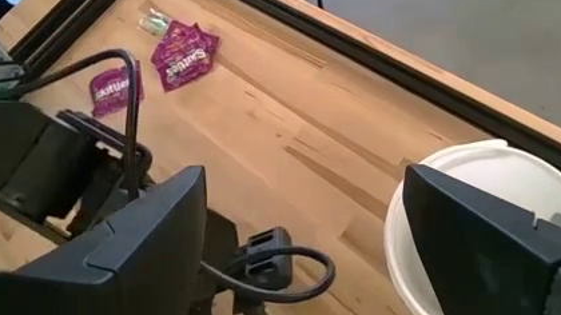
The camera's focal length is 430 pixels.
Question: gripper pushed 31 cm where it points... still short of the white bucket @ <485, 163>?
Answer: nope

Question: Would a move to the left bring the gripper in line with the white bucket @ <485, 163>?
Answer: nope

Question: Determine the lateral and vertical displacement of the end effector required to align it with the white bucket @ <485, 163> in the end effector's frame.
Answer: right by 15.7 cm, down by 10.5 cm

